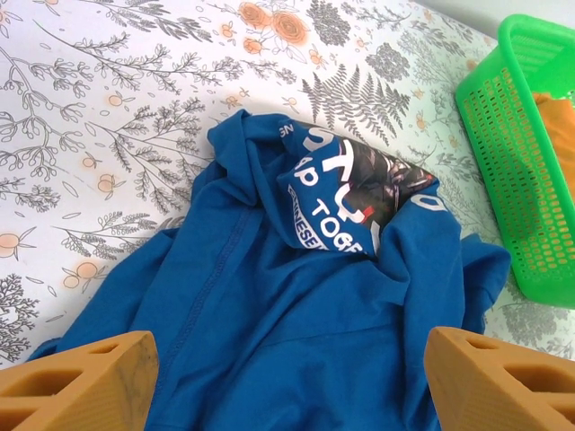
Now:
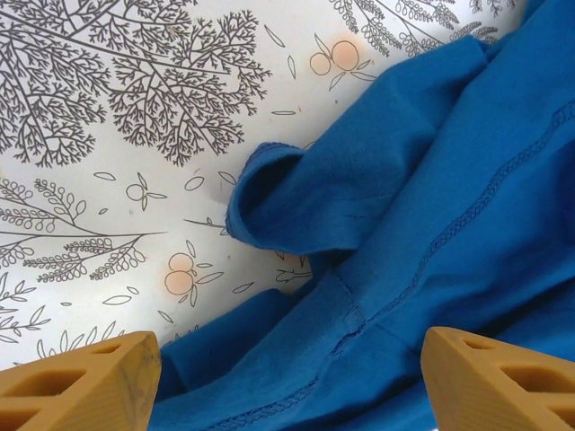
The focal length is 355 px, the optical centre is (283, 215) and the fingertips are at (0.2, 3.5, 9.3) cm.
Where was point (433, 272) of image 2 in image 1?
[182, 374]
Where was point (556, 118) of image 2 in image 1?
[221, 256]
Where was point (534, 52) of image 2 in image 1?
[193, 229]
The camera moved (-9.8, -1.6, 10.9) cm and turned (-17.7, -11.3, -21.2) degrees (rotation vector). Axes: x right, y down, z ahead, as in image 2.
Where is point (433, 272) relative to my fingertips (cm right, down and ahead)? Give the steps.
Match in image 1: (182, 374)
Lens distortion: small
Without the rotation = (182, 374) rotated by (17.7, 11.3, 21.2) degrees = (232, 224)
Parallax in x = 232 - 433 = -201 px
Pixels from centre = 232 - 283 = -51 px
Depth = (focal length × move right - pixels from centre × move ahead) / parallax = (355 × (-9.8) - (-51) × 10.9) / (-201) = (-3479 - (-555.9)) / (-201) = -2923.1 / (-201) = 14.5 cm
Right of the camera = (x - centre x) × depth / focal length = (433 - 283) × 14.5 / 355 = 6.1 cm
Down from the camera = (y - centre y) × depth / focal length = (272 - 215) × 14.5 / 355 = 2.3 cm
Offset = (right, down, depth) - fingertips = (6.1, 2.3, 14.5) - (0.2, 3.5, 9.3) = (5.9, -1.2, 5.2) cm
Between the fingers? no
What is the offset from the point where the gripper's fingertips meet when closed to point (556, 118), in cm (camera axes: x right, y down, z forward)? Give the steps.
Match in image 1: (221, 256)
Lens distortion: small
Without the rotation = (221, 256) rotated by (17.7, 11.3, 21.2) degrees = (300, 135)
Parallax in x = 300 - 556 = -256 px
Pixels from centre = 300 - 283 = 17 px
Depth = (focal length × move right - pixels from centre × move ahead) / parallax = (355 × (-9.8) - 17 × 10.9) / (-256) = (-3479 - 185.3) / (-256) = -3664.3 / (-256) = 14.3 cm
Right of the camera = (x - centre x) × depth / focal length = (556 - 283) × 14.3 / 355 = 11.0 cm
Down from the camera = (y - centre y) × depth / focal length = (118 - 215) × 14.3 / 355 = -3.9 cm
Offset = (right, down, depth) - fingertips = (11.0, -3.9, 14.3) - (0.2, 3.5, 9.3) = (10.8, -7.4, 5.0) cm
Between the fingers? no
